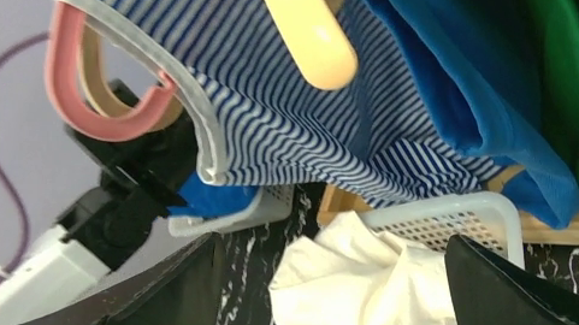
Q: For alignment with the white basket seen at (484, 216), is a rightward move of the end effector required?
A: yes
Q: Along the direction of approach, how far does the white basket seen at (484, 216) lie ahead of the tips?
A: About 199 millimeters along the axis.
